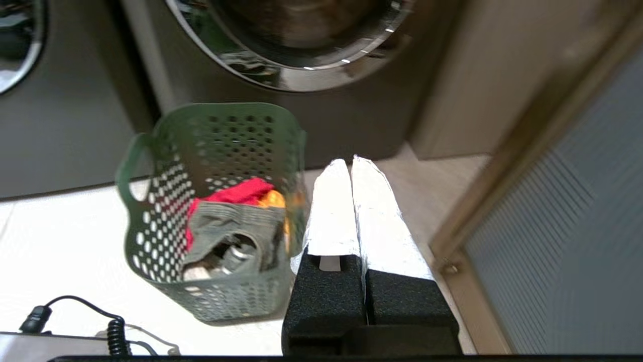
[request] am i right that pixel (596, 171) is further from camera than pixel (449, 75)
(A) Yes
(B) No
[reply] (B) No
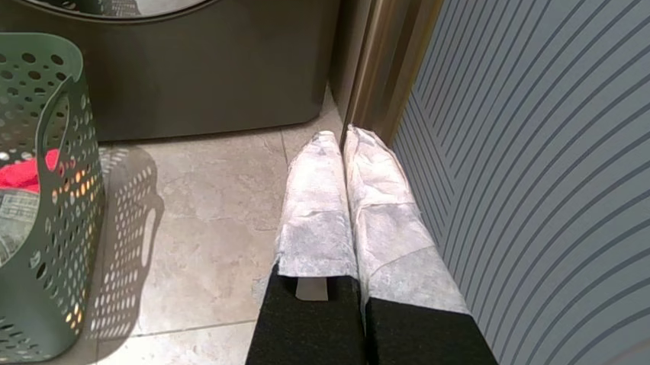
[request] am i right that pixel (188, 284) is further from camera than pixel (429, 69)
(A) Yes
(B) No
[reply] (A) Yes
